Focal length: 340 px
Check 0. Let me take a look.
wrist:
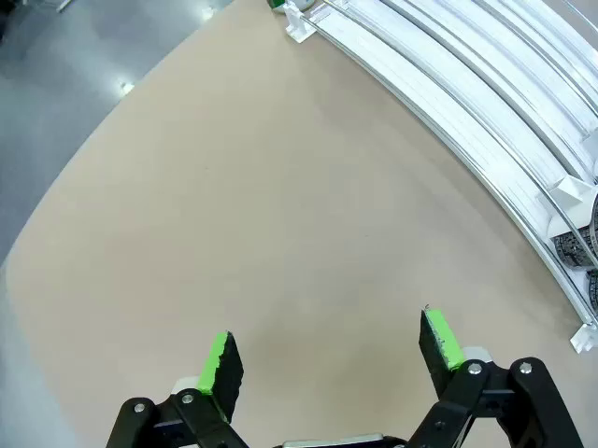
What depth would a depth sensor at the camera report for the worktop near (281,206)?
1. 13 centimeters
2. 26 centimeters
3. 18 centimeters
2.
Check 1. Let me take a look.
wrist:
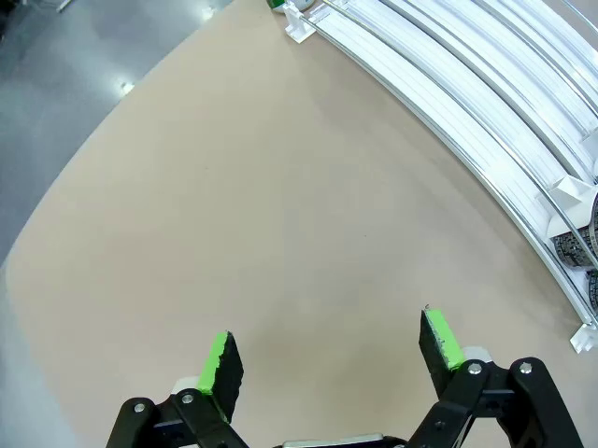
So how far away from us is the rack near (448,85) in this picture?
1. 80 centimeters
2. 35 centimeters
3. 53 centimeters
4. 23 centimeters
4.
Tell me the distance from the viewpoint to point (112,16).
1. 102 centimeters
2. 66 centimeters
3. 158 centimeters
3.
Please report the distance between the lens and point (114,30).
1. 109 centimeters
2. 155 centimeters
2.
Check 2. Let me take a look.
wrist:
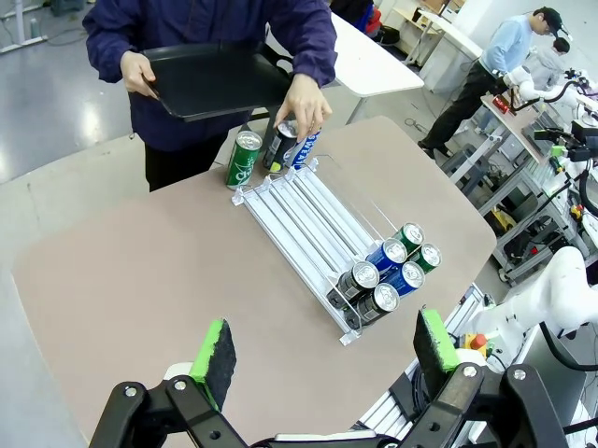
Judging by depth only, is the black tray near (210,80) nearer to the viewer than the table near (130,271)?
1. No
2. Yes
1.
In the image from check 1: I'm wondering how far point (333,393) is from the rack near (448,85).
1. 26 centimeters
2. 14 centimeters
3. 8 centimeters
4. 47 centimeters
1.
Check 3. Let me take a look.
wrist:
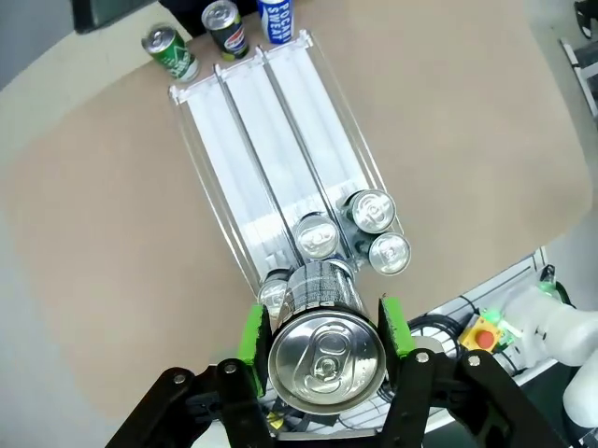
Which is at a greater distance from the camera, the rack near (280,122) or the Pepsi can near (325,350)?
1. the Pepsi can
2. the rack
2.
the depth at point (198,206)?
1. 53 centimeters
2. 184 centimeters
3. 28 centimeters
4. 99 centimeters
1.
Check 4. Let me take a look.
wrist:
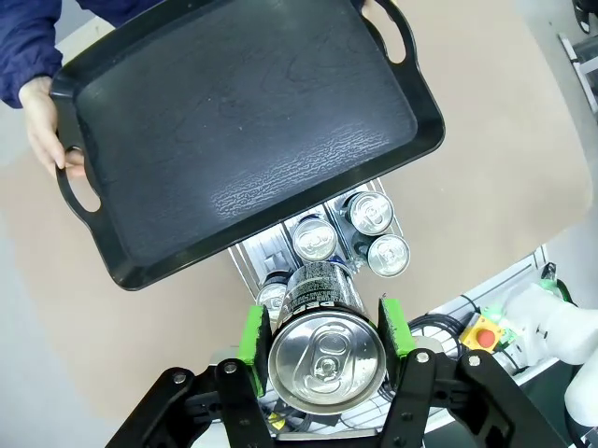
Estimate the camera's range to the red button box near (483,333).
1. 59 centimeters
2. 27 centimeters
1.
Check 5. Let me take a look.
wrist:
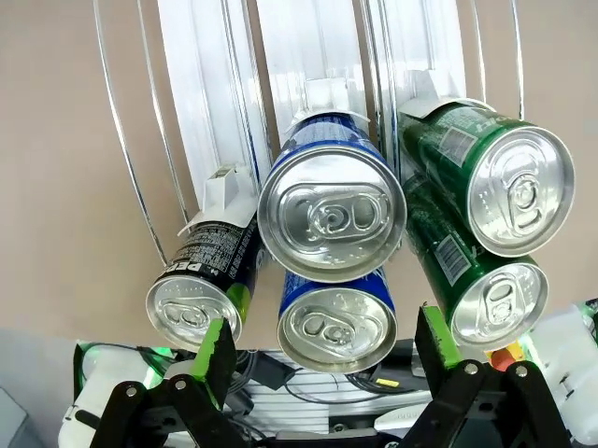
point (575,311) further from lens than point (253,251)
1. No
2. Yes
2.
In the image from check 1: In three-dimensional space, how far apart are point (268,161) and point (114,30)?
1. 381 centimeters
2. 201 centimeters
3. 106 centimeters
2.
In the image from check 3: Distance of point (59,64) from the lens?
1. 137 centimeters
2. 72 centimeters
1.
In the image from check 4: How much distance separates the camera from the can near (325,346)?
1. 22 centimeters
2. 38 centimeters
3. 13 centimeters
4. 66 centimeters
3.
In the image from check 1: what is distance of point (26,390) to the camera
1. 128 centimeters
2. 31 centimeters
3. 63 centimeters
2.
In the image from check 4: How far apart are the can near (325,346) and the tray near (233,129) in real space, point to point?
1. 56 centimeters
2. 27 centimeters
2.
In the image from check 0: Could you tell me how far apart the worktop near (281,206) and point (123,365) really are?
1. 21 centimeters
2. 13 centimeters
1.
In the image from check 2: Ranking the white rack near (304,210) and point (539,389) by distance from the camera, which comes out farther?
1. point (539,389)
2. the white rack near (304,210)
2.
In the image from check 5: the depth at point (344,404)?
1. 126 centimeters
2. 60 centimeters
2.
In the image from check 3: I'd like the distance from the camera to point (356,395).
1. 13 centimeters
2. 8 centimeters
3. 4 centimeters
1.
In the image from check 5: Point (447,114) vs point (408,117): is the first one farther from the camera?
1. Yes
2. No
2.
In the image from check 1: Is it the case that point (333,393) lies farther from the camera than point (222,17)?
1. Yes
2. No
2.
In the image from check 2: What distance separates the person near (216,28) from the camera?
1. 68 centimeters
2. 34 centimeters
1.
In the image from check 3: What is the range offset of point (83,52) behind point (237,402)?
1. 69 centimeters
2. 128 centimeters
2.
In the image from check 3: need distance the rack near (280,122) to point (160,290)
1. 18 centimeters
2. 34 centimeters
2.
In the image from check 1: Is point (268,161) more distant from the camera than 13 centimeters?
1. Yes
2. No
1.
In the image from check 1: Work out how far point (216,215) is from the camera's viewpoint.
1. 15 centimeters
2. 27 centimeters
2.
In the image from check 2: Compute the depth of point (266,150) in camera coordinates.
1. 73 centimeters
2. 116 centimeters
1.
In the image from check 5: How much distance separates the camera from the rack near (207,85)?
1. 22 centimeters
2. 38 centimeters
1.
